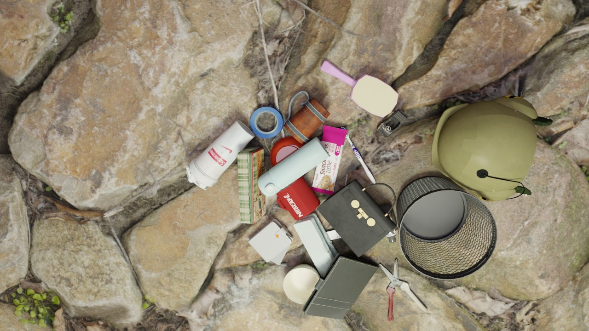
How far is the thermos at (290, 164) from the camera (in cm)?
115.0
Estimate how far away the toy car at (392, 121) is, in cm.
113.1
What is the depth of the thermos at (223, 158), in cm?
120.4
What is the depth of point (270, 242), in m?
1.242
